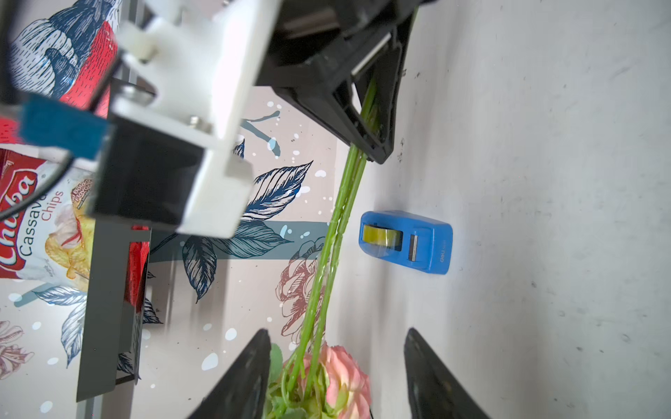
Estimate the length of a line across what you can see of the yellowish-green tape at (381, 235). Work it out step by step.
Real size ≈ 4.5 cm
Edge pixels: (363, 233), (401, 241)
Size in pixels = sqrt((401 - 363)^2 + (241 - 233)^2) = 39 px
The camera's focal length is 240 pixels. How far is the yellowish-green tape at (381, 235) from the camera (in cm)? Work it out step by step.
Distance = focal length * real size / size in pixels = 240 * 4.5 / 39 = 27.7 cm
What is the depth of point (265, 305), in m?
0.543
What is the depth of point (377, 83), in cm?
14.1
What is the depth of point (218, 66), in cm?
7.8
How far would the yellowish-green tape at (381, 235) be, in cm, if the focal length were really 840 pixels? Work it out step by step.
Distance = focal length * real size / size in pixels = 840 * 4.5 / 39 = 96.9 cm
